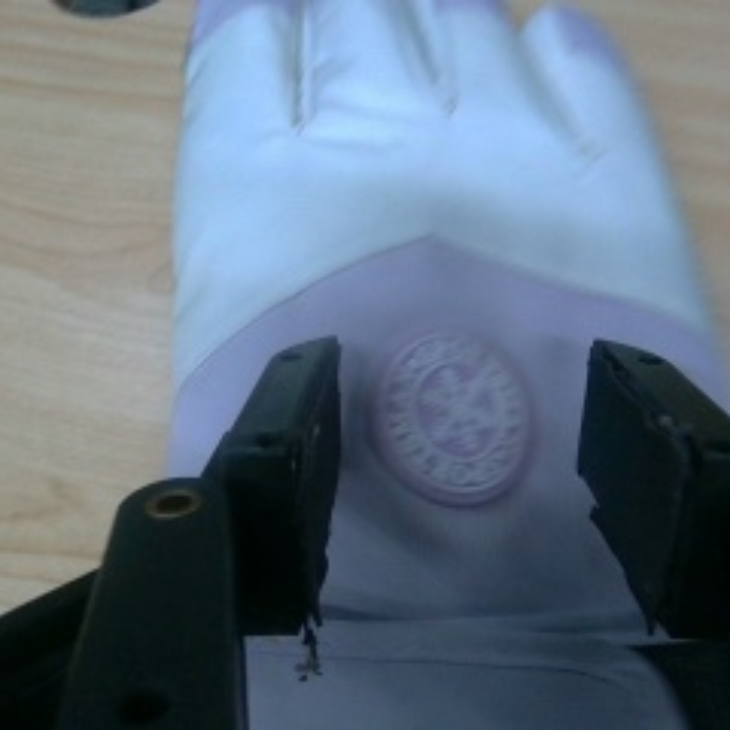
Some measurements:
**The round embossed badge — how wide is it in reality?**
2.5 centimeters or so.

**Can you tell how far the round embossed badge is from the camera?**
9.7 centimeters from the camera.

